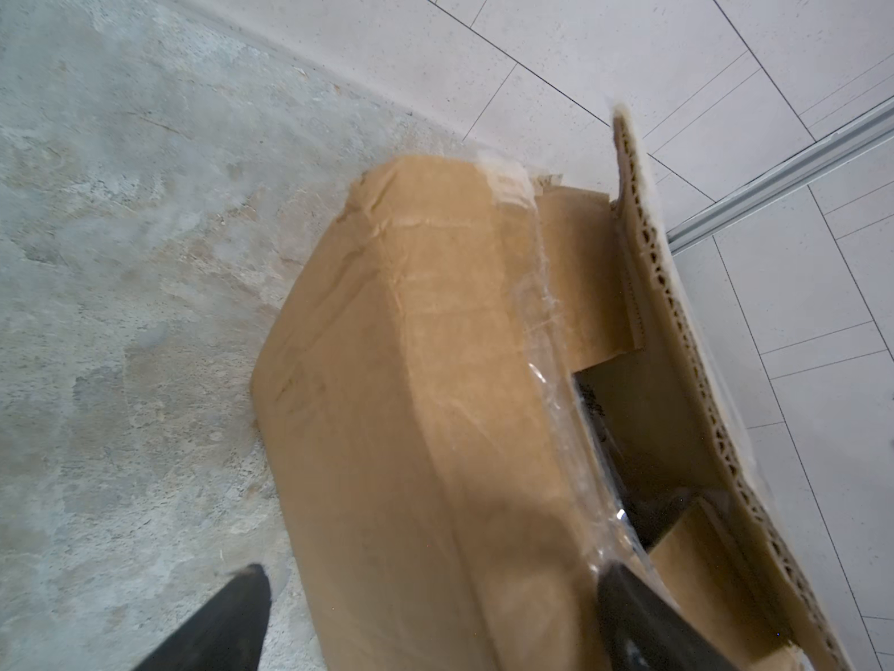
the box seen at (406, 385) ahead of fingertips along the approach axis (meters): 0.008
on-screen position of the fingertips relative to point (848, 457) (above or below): below
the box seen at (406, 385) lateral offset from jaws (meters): left 0.005
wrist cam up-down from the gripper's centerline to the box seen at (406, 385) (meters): up 0.048
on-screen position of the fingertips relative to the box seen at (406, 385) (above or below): below
